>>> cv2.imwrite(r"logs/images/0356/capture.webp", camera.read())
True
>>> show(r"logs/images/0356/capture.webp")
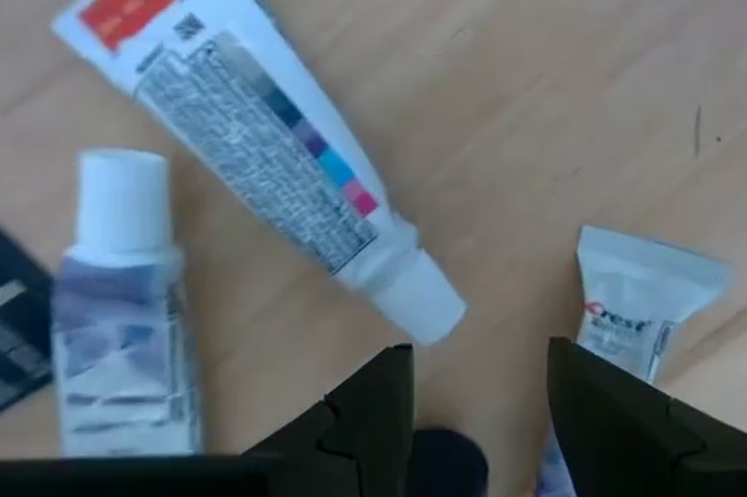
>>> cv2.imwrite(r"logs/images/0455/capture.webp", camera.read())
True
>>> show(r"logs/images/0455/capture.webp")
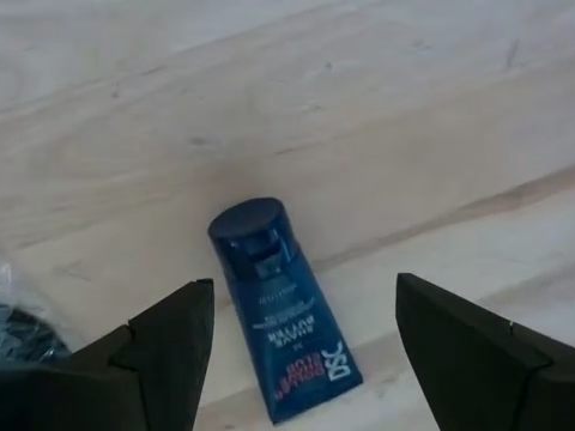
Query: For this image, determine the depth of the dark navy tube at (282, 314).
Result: 14.7 cm
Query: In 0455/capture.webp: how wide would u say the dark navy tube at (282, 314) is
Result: 3.4 cm
